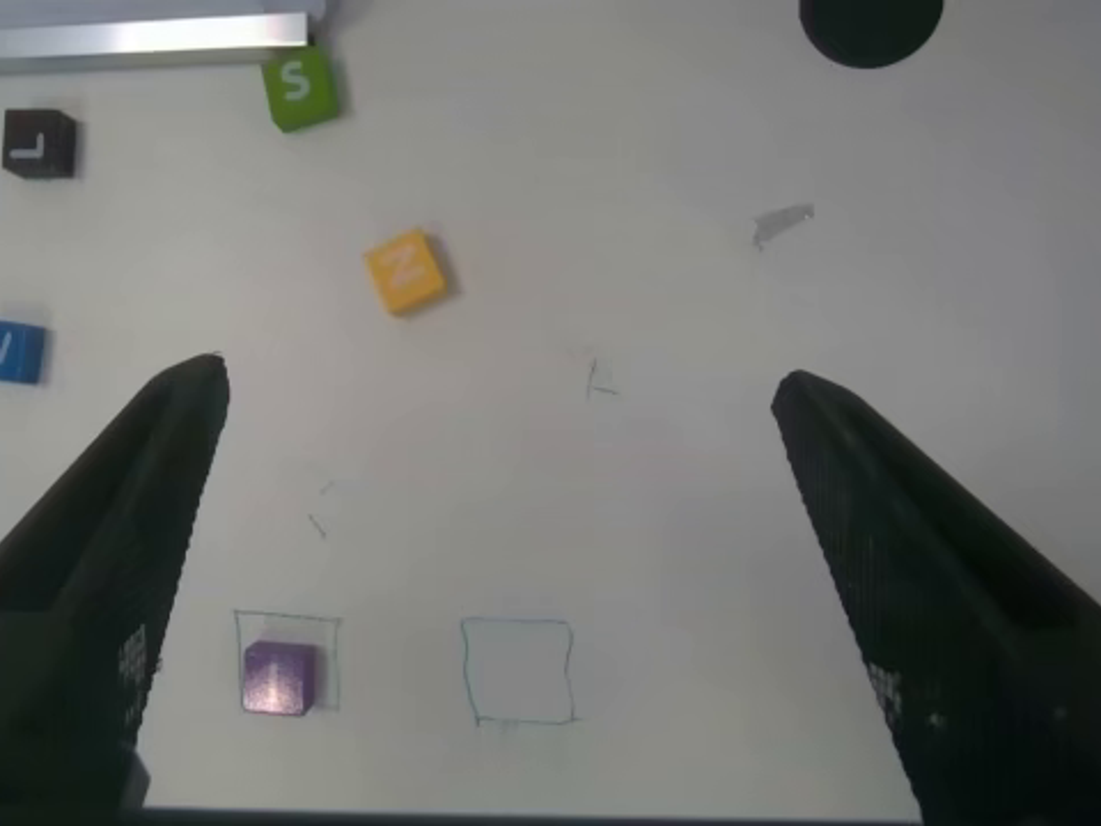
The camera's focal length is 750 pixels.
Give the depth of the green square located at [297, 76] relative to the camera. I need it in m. 0.341m
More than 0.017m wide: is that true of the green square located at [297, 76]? yes
